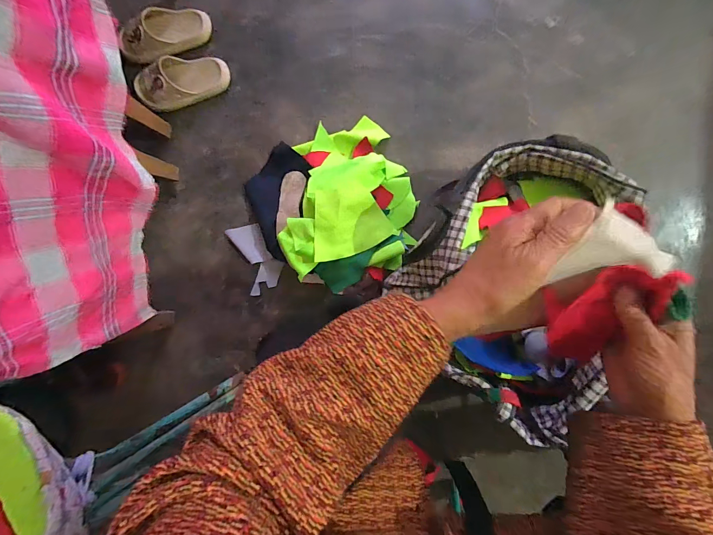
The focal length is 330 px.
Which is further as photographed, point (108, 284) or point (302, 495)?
point (108, 284)

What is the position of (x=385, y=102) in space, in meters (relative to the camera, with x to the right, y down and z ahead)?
(0.065, -0.370, 0.745)

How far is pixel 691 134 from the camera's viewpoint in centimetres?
61.6

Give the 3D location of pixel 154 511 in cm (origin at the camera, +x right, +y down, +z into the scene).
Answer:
(-13.0, 15.8, 21.4)

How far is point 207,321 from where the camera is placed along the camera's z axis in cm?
82.3

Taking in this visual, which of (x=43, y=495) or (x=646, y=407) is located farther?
(x=43, y=495)

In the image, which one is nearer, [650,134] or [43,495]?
[43,495]

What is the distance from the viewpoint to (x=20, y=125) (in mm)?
412

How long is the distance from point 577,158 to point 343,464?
53.6 cm

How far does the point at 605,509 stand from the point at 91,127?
0.75 metres

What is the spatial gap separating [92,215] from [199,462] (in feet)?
1.71

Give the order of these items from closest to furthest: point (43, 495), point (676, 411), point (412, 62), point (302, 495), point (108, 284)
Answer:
point (302, 495)
point (676, 411)
point (43, 495)
point (108, 284)
point (412, 62)

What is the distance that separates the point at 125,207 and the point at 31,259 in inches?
6.77

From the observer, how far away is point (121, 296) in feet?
2.08

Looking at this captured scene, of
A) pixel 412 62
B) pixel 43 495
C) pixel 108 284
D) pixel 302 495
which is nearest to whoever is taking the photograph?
pixel 302 495

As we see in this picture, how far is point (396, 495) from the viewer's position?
0.38 meters

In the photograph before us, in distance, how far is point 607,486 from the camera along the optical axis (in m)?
0.29

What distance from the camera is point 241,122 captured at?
77.3 centimetres

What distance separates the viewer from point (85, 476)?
1.477 ft

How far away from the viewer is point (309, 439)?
24.2 cm

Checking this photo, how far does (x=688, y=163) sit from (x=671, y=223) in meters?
0.12

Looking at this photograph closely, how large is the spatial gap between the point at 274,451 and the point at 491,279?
19.6 centimetres

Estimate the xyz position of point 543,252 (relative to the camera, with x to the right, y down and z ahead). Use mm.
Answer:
(129, -10, 230)
